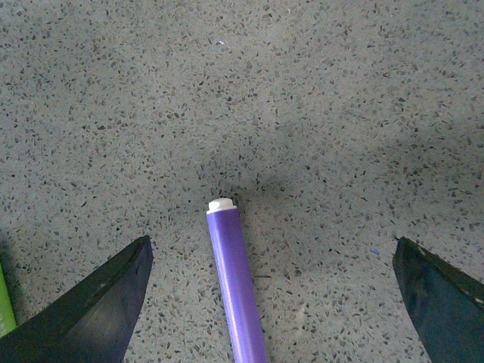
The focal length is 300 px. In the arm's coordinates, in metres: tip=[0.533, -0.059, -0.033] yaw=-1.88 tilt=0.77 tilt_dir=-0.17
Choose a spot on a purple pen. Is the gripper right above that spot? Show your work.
Purple pen: pixel (222, 215)
Going straight down, the gripper lands at: (271, 252)
Gap right in the image ≈ -0.022 m
Gap up in the image ≈ 0.016 m
Image right, in the arm's axes = (cos(yaw), sin(yaw)) = (cos(-1.88), sin(-1.88)) = (-0.304, -0.953)
Image up, in the arm's axes = (-sin(yaw), cos(yaw)) = (0.953, -0.304)
Move = gap right · image right + gap up · image up = -0.022 · (-0.304, -0.953) + 0.016 · (0.953, -0.304) = (0.022, 0.016) m
Goal = tip + move = (0.533, -0.059) + (0.022, 0.016) = (0.555, -0.043) m
Distance to move = √(0.022² + 0.016²) = 0.027 m
Lined up (within 0.02 m)? 0.027 ≥ 0.02, so no
